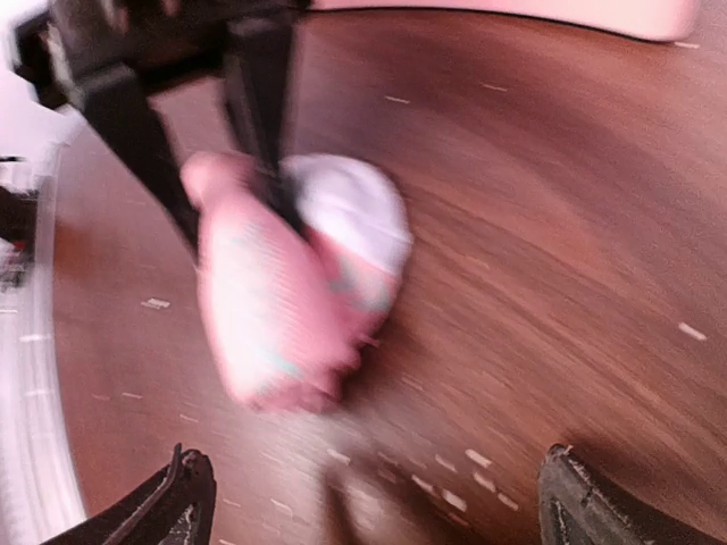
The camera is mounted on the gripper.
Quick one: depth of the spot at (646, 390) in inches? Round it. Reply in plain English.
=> About 4in from the camera.
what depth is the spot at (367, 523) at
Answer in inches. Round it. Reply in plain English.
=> It's about 4in away.
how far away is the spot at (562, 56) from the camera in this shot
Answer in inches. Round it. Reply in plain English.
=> Approximately 6in.
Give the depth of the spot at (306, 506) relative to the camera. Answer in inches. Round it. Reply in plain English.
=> Around 4in.
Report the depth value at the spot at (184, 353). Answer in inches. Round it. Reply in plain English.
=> Roughly 6in.
